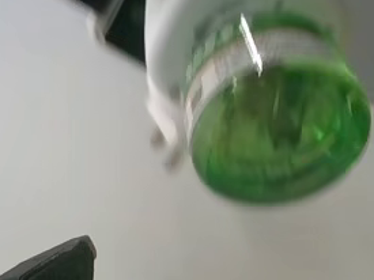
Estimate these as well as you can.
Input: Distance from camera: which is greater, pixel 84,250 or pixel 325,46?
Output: The more distant is pixel 325,46.
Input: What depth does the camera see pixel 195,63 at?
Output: Its depth is about 0.15 meters.
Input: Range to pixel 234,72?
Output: Close to 0.13 meters.
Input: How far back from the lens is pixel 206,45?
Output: 0.15 meters, roughly.
